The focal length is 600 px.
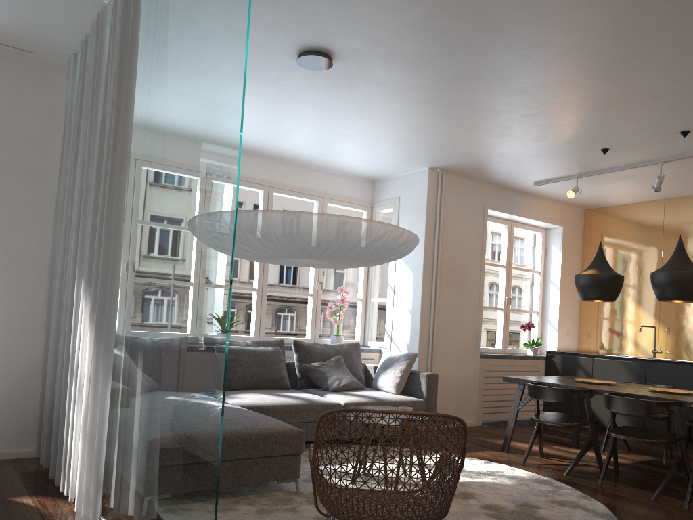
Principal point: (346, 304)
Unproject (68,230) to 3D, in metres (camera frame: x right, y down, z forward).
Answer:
(-1.75, -0.47, 3.77)

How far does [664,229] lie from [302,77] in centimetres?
507

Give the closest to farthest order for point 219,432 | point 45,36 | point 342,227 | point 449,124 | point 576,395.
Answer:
point 219,432
point 342,227
point 45,36
point 576,395
point 449,124

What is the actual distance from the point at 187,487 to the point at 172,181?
4.08 ft

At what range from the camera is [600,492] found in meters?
4.19

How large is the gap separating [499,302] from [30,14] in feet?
89.5

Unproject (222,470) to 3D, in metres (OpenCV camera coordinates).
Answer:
(-0.70, 0.94, 3.39)

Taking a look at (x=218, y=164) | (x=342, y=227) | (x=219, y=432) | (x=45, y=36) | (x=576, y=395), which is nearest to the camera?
(x=219, y=432)

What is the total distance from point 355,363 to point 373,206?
2031 mm

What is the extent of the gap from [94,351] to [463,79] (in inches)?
116

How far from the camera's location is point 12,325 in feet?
13.6

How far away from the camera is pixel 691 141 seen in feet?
16.6

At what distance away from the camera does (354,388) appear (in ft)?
18.7

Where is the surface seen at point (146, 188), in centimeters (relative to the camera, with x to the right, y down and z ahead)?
(-94, -55, 283)

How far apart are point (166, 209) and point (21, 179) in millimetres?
2222

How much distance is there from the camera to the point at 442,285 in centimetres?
650

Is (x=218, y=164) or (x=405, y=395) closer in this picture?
(x=218, y=164)

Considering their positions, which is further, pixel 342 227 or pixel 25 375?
pixel 25 375

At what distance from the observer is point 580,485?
4.37 metres

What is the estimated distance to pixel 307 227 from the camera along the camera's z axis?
3.18 m

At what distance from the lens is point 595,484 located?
441cm

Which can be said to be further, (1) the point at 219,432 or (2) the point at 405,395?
(2) the point at 405,395

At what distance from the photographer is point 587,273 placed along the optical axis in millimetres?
5276
